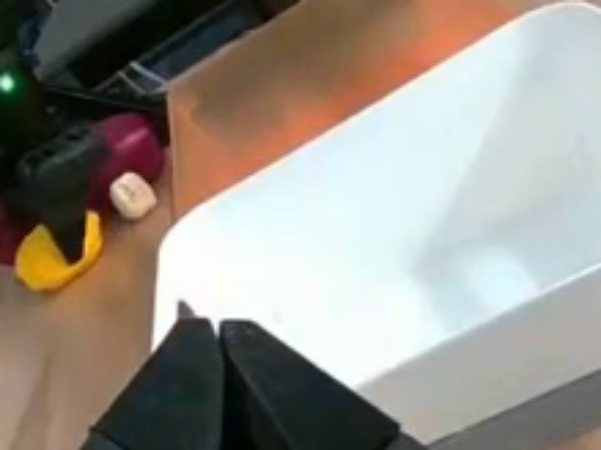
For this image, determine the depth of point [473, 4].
~51.1 cm
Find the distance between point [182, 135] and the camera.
~59.5 cm
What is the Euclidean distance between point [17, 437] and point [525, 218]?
~29.7 cm
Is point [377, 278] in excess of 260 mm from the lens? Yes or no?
Yes
